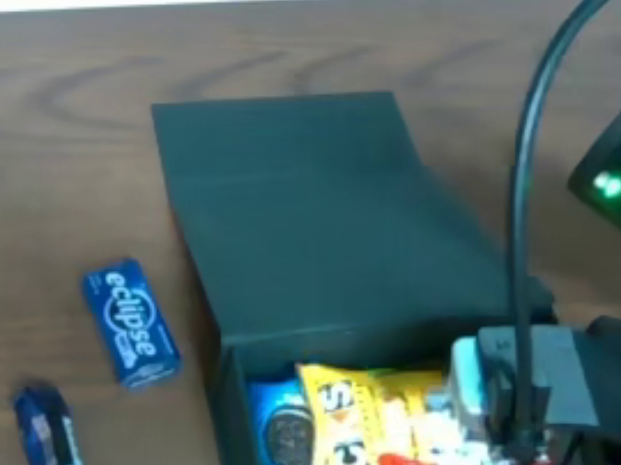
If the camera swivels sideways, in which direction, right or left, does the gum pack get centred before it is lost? Left.
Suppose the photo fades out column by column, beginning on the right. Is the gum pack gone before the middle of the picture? No.
